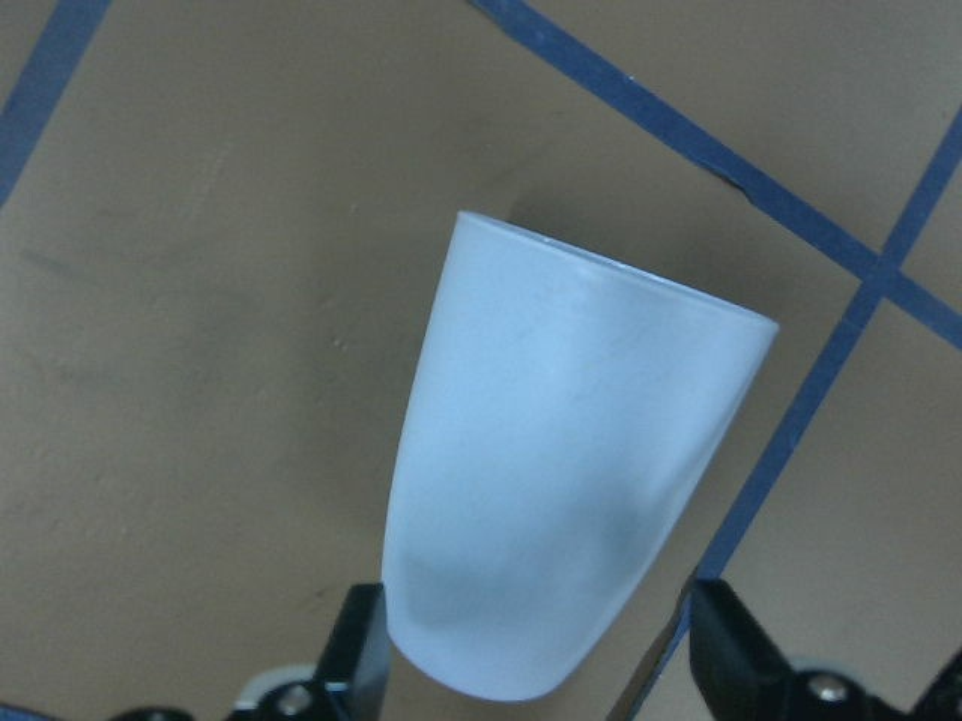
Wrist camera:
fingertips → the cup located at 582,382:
5.5 centimetres
